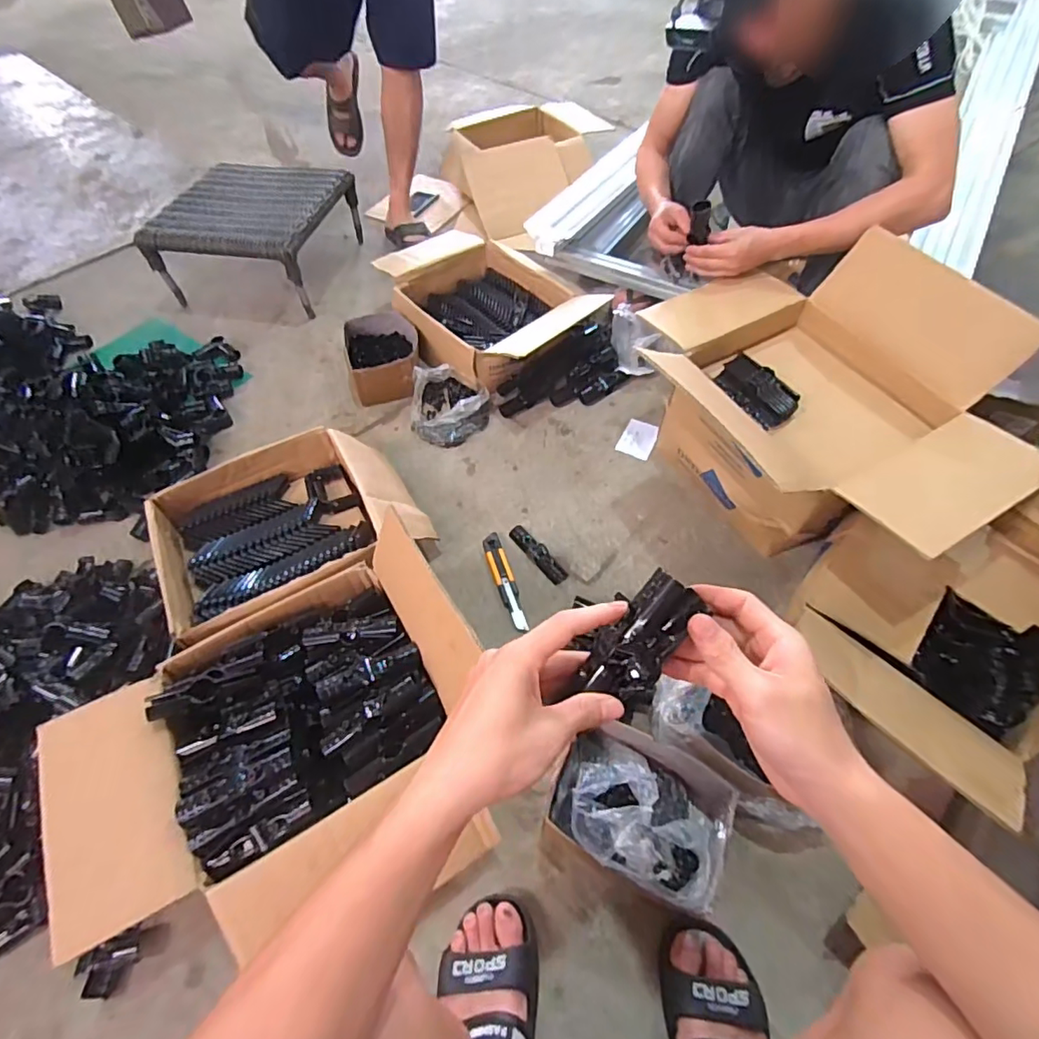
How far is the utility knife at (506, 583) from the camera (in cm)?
94.8
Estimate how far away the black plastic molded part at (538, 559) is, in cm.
98.2
